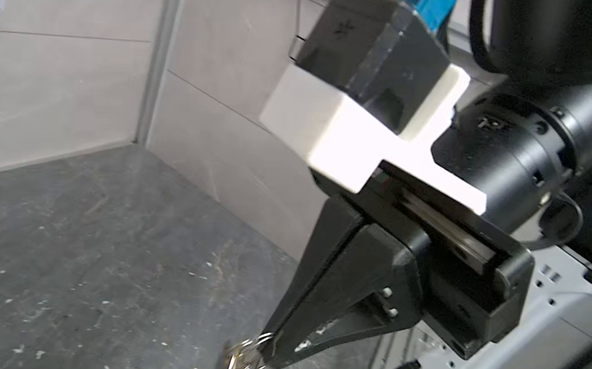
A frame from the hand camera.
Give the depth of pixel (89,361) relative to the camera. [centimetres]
42.8 centimetres or so.
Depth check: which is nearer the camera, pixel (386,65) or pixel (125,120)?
Pixel (386,65).
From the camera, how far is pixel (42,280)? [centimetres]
Close to 48.6 centimetres.
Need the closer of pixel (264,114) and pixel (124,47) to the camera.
Pixel (264,114) is closest.
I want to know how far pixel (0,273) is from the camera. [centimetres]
46.3 centimetres from the camera.
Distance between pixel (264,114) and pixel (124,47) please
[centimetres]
It's about 81.3 centimetres.
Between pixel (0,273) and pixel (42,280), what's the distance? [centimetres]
The distance is about 5.3 centimetres.
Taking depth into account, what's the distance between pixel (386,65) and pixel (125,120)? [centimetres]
92.3 centimetres
